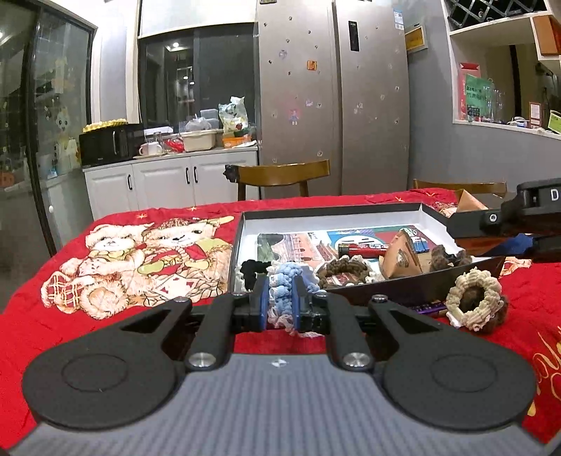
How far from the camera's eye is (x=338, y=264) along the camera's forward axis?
0.968ft

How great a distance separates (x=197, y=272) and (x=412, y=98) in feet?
5.53

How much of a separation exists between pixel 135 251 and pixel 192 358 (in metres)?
0.38

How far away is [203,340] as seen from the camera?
0.220 feet

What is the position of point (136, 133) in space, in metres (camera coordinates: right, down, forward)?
(-1.114, -0.669, 1.725)

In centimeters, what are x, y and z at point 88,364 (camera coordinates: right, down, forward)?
(-4.9, 3.7, 4.6)

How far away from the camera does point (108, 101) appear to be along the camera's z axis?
1.75 metres

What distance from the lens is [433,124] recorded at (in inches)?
50.17

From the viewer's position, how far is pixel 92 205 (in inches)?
65.55

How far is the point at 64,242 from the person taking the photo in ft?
4.77

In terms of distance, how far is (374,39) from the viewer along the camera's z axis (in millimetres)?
1206

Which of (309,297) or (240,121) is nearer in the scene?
(309,297)

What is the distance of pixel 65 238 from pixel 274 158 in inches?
65.10

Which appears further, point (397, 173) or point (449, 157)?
point (397, 173)

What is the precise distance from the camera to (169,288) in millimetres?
280

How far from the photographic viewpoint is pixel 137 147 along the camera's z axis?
174.1 cm

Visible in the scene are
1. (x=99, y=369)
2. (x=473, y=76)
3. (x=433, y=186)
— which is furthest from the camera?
(x=473, y=76)

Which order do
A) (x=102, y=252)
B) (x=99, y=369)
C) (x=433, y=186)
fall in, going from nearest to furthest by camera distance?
(x=99, y=369) → (x=102, y=252) → (x=433, y=186)

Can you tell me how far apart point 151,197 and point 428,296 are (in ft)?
6.05

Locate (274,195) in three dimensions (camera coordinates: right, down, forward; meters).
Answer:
(-0.038, -0.144, 1.484)

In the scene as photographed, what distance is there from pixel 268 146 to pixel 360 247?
3.714 feet

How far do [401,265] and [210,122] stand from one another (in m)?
1.94

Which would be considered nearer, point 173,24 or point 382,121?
point 382,121
